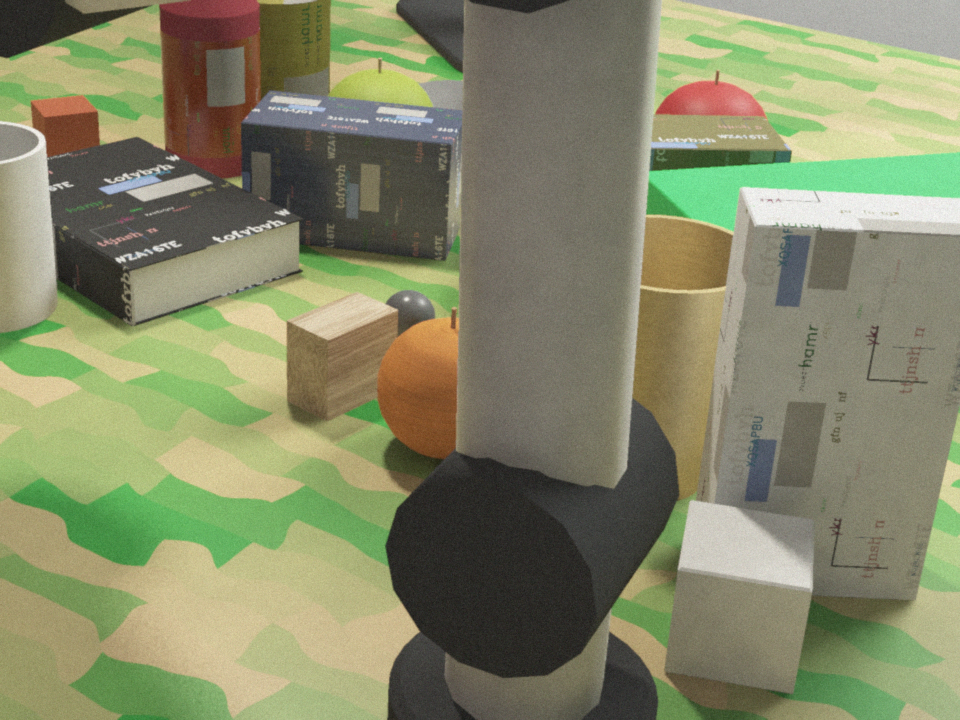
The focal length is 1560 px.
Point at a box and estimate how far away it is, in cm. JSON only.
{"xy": [358, 171], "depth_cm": 94.1}
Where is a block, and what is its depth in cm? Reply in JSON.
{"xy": [338, 354], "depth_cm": 76.8}
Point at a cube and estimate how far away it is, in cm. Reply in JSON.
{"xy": [741, 597], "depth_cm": 59.5}
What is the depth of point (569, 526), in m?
0.474
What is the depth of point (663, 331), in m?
0.675
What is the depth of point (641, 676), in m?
0.561
